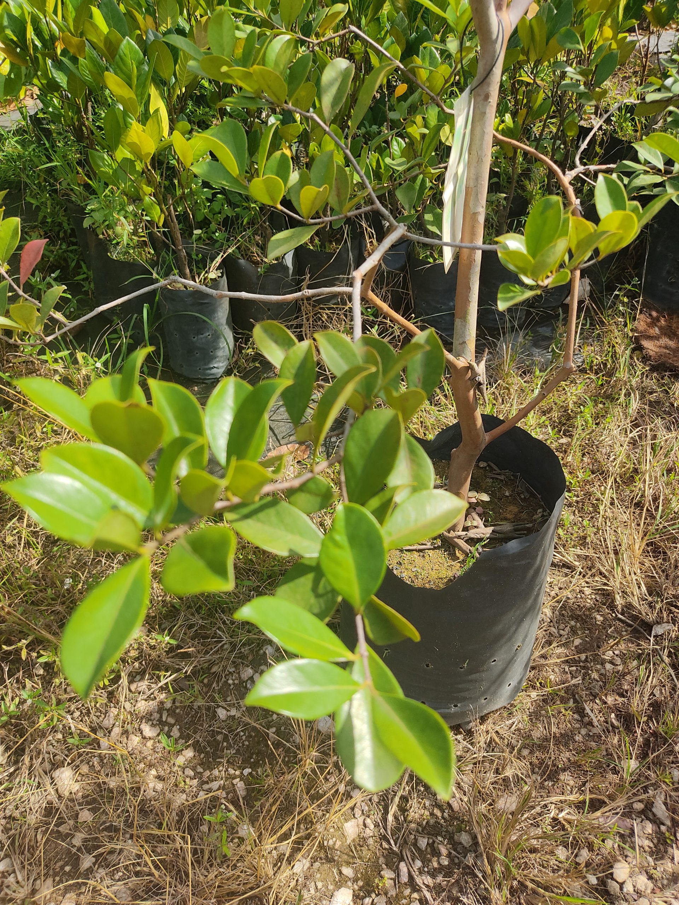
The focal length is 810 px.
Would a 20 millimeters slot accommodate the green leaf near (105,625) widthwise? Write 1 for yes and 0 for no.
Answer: 0
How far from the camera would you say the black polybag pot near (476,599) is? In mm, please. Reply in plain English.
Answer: It's about 962 millimeters away.
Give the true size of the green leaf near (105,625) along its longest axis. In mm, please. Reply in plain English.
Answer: Looks like 88 millimeters.
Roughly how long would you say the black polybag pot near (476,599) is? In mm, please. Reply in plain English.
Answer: Around 368 millimeters long.
